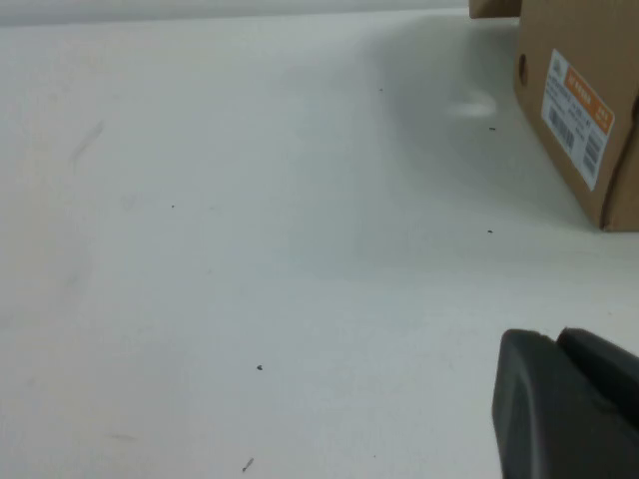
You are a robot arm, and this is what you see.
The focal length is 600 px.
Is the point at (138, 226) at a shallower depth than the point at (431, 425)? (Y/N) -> N
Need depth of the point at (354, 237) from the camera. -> Along the camera's viewing axis, the point at (354, 237) is 36.9 cm out.
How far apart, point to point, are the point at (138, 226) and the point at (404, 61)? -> A string stretched from the point at (138, 226) to the point at (404, 61) would measure 33.1 cm.
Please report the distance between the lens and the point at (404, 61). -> In this image, the depth of the point at (404, 61) is roughly 58.9 cm.
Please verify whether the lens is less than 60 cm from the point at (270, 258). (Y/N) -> Y
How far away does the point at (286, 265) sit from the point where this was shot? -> From where the picture was taken, the point at (286, 265) is about 34.9 cm away.
